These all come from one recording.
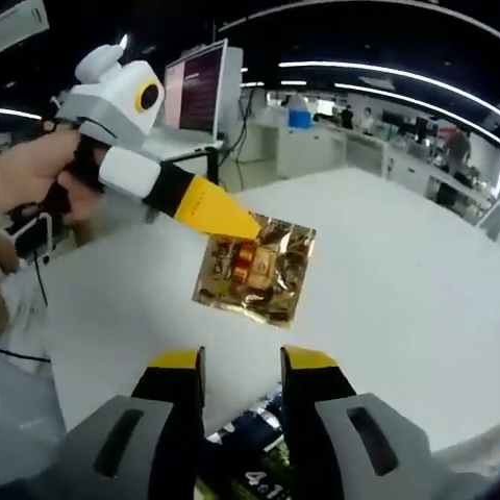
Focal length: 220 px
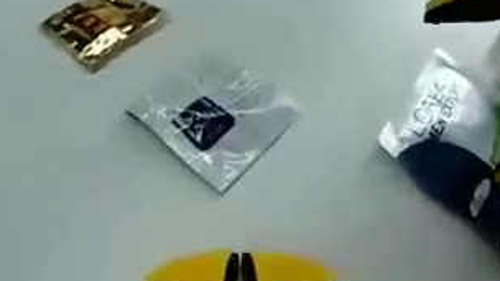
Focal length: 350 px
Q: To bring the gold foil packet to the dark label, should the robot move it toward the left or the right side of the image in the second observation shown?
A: right
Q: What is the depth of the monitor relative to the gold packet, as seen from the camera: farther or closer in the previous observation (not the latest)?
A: farther
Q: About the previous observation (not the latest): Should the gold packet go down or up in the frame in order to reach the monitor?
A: up
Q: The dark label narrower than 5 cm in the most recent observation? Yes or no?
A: yes
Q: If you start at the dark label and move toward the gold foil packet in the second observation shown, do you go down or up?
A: up
